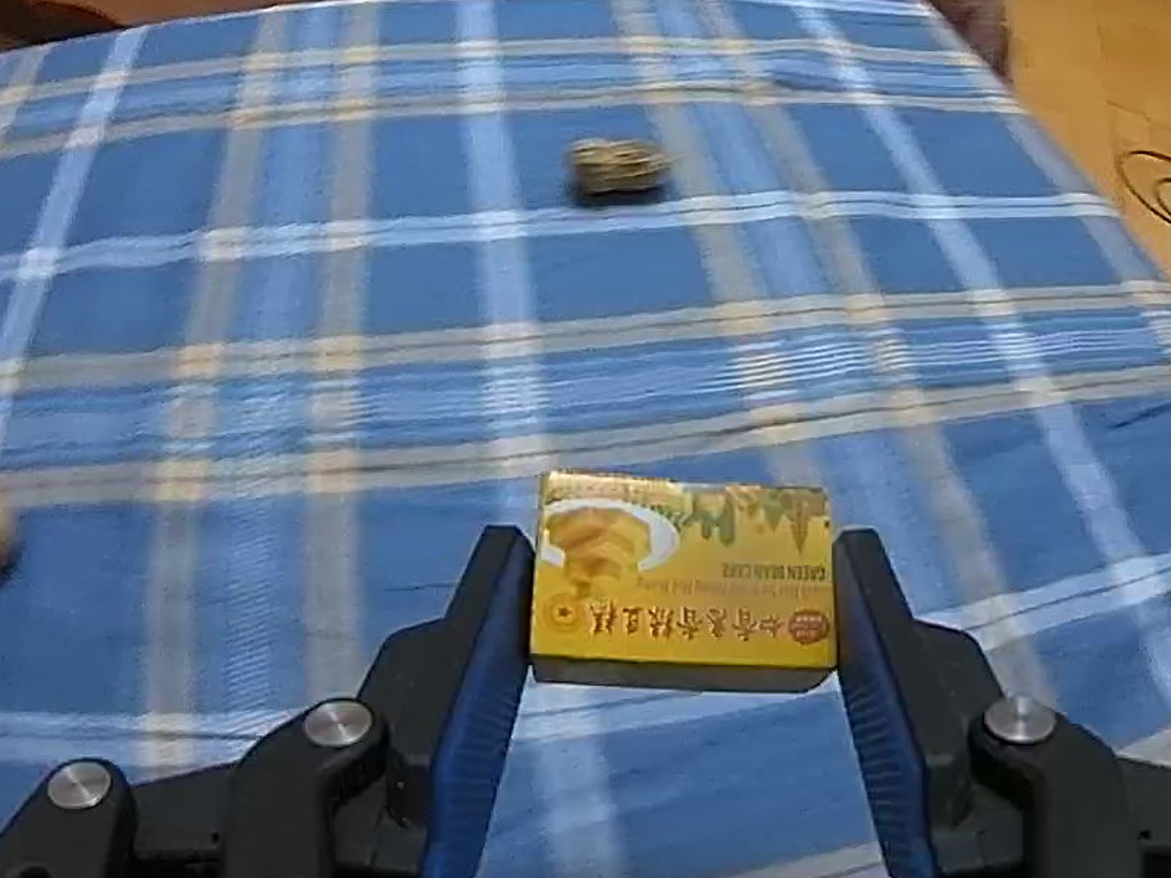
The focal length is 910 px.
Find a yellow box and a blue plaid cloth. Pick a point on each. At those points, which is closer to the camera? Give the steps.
Yellow box: pixel (666, 585), depth: about 11.1 cm
Blue plaid cloth: pixel (265, 307), depth: about 23.5 cm
Compare the depths: 11.1 < 23.5
Closer to the camera: yellow box
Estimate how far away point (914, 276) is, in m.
0.28
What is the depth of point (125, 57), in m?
0.31
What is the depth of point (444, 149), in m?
0.29
